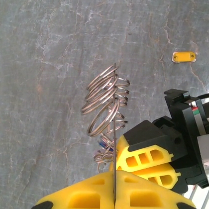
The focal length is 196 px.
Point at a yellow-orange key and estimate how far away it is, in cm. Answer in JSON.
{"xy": [183, 56], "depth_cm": 42.9}
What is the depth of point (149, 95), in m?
0.428
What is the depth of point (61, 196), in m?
0.067
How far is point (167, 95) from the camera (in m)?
0.197
